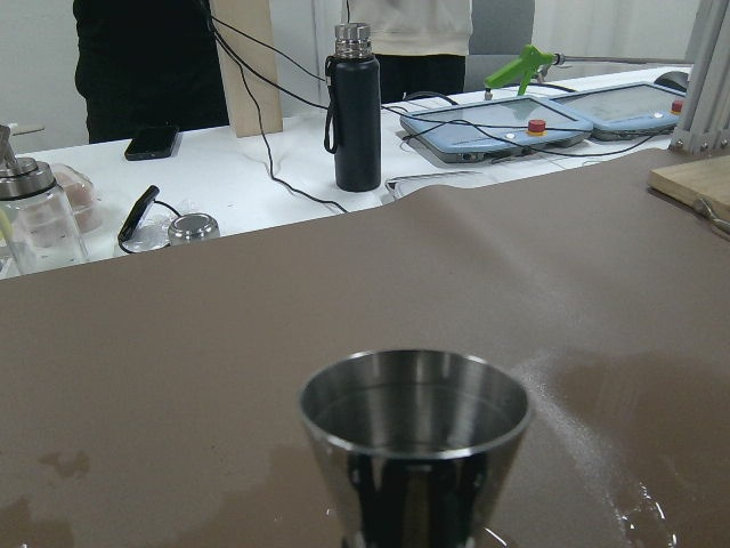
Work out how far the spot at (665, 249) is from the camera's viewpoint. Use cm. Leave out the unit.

44

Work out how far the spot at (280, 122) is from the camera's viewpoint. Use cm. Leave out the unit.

105

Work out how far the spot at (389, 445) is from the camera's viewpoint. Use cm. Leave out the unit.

20

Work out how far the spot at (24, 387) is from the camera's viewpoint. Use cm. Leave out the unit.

32

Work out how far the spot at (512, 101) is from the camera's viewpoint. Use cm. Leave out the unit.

108

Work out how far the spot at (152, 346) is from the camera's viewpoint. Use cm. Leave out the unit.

35

